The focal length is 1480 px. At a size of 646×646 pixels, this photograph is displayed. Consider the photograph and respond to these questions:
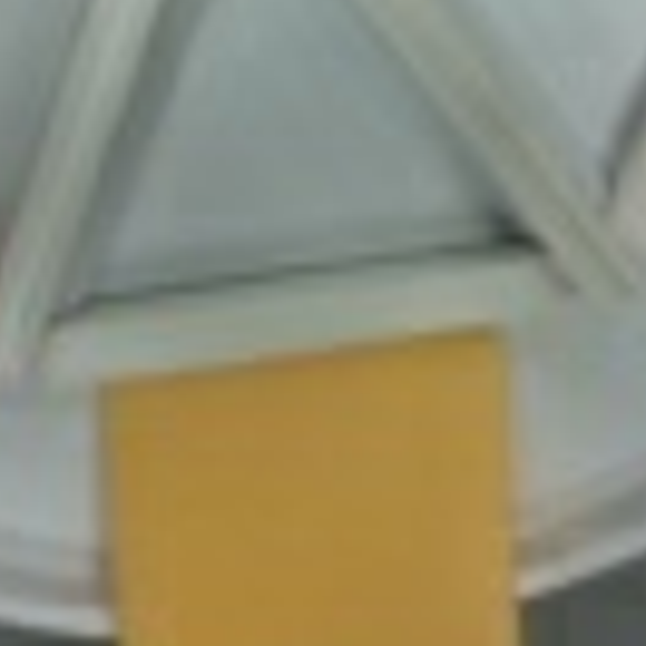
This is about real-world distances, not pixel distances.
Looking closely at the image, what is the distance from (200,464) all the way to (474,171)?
6.2 cm

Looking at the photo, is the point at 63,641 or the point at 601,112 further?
the point at 63,641

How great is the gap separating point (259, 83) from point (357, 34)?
0.016 meters

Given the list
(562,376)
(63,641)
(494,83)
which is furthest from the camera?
(63,641)

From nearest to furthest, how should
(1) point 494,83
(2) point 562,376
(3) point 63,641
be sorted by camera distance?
(1) point 494,83
(2) point 562,376
(3) point 63,641

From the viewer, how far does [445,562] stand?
23.4 cm

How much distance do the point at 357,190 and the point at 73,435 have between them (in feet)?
0.199

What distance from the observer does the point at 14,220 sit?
22.1 centimetres

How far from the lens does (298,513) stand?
23.3 cm

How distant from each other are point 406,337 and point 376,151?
2.9 centimetres

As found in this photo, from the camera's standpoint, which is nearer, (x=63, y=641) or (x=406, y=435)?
(x=406, y=435)

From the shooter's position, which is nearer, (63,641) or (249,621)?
(249,621)

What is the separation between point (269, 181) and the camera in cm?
22.2

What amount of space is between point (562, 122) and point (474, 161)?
14mm

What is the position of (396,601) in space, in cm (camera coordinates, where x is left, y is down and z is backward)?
(-1.2, 4.4, -23.6)

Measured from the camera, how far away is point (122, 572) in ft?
0.771

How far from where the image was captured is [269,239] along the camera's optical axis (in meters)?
0.226

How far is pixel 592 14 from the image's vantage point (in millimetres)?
212

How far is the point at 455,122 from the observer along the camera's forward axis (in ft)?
0.650

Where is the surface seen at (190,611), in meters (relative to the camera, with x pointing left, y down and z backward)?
(0.021, 0.046, -0.236)

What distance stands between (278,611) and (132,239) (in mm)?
64

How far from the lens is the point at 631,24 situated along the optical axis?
213 millimetres

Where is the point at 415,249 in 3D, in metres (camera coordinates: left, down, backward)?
(-0.014, -0.011, -0.226)
